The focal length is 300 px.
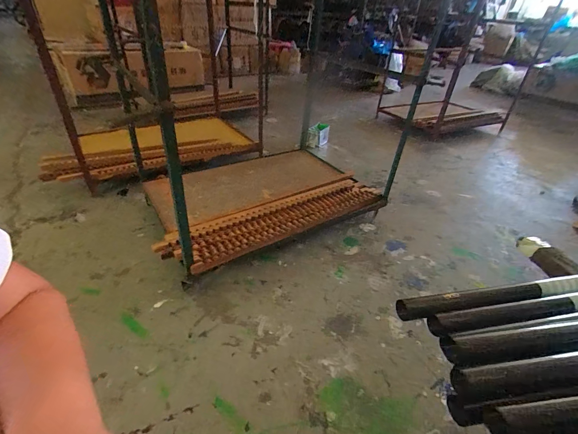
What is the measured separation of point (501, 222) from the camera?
1.488 meters

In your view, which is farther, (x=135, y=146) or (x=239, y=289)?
(x=135, y=146)

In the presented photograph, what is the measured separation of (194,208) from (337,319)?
718 mm

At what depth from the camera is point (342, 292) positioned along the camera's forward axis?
42.30 inches

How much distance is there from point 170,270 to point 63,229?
0.562m

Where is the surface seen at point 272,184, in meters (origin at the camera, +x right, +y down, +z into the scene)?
(-0.081, -0.163, 1.503)

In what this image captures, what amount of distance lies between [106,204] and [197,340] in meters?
0.854

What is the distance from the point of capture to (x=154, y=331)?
3.075 feet

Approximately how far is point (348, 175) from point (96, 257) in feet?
3.739

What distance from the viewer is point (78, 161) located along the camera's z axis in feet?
4.674

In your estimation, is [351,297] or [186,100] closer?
[351,297]

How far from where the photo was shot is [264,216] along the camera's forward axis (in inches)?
46.32

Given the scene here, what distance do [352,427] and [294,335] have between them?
0.927 ft

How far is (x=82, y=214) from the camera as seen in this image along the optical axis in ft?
4.381

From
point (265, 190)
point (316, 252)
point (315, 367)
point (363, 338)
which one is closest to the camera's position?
point (315, 367)

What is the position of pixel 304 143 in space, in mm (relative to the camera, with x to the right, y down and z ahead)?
(108, -505, 2072)

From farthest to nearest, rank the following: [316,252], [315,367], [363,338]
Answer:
1. [316,252]
2. [363,338]
3. [315,367]

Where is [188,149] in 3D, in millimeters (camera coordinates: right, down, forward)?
(-549, -370, 1647)

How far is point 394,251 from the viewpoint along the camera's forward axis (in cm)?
125.1

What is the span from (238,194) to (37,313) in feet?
3.748

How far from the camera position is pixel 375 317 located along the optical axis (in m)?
1.003

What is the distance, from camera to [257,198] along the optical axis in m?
1.354

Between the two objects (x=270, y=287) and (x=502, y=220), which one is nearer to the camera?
(x=270, y=287)
